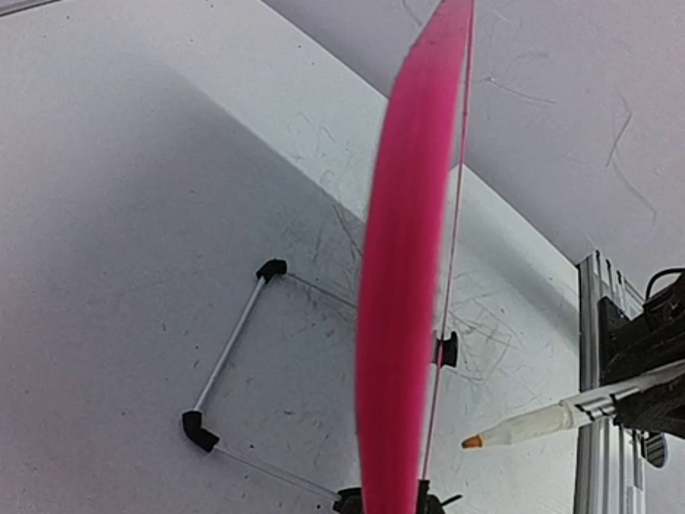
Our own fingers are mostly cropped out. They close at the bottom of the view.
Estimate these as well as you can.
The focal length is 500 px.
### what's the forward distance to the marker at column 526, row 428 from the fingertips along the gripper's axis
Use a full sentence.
Measured along the approach axis, the fingertips are short of the marker at column 526, row 428 by 4.1 centimeters.

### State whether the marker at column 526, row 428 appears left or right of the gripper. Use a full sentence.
The marker at column 526, row 428 is positioned to the gripper's right.

